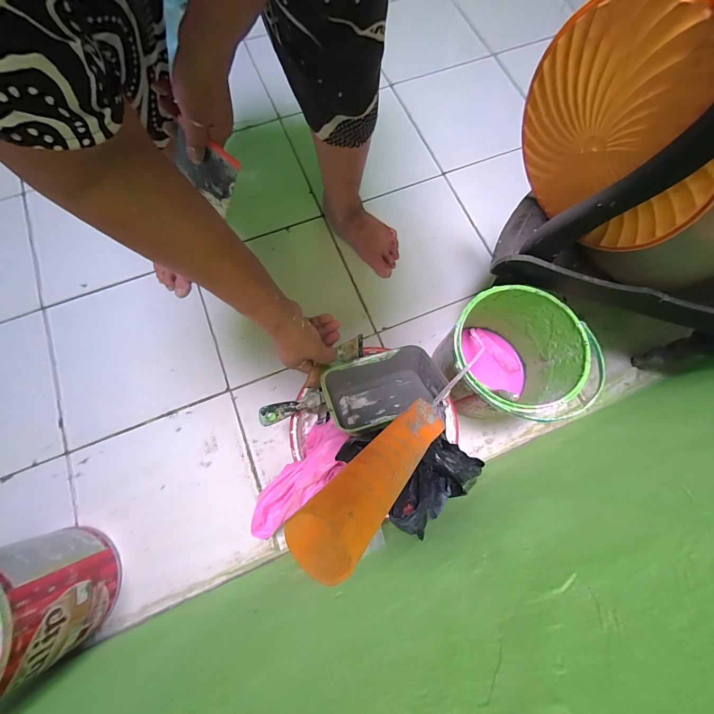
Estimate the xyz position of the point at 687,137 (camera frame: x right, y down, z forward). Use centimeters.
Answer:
(28.6, -19.0, 26.3)

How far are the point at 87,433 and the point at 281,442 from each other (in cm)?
37.3

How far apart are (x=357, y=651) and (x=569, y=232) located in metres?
0.472

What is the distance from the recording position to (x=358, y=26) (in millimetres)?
326

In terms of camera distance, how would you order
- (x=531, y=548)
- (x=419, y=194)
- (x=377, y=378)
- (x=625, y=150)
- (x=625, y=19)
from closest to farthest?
(x=531, y=548), (x=625, y=19), (x=625, y=150), (x=377, y=378), (x=419, y=194)

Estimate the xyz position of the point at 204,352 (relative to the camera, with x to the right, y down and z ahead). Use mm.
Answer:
(-309, -9, 618)

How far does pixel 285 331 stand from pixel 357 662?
0.302m

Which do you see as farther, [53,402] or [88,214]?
[53,402]

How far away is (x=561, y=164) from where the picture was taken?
402 mm

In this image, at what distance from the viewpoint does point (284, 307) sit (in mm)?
366

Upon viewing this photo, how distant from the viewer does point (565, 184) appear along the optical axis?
409mm

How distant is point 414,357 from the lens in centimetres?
51.0

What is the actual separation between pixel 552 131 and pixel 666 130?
142mm

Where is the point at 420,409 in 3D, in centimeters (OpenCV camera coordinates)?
(4.5, 3.7, 21.5)

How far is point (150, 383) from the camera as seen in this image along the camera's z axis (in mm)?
604

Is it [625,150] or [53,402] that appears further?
[53,402]

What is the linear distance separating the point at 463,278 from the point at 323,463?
1.609ft

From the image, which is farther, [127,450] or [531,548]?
[127,450]

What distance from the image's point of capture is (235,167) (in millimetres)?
363

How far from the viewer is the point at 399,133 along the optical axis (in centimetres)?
88.0

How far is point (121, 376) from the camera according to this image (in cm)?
60.9

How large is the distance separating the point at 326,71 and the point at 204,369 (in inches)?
20.42

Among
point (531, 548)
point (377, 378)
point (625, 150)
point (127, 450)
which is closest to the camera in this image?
point (531, 548)
